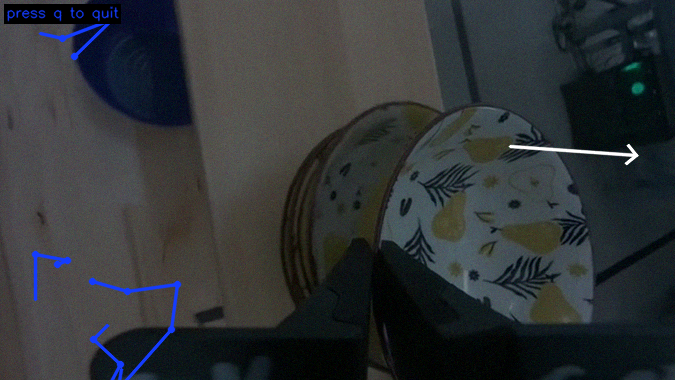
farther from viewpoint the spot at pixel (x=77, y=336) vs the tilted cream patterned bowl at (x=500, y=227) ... the spot at pixel (x=77, y=336)
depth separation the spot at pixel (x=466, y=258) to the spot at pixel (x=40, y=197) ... 102mm
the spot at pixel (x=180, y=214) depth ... 313mm
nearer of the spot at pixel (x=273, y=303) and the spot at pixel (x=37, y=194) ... the spot at pixel (x=273, y=303)
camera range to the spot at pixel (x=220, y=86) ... 194mm
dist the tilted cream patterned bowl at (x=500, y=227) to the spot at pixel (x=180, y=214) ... 263mm
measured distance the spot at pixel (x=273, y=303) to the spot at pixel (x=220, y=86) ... 123mm
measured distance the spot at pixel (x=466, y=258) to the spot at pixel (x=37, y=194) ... 306mm
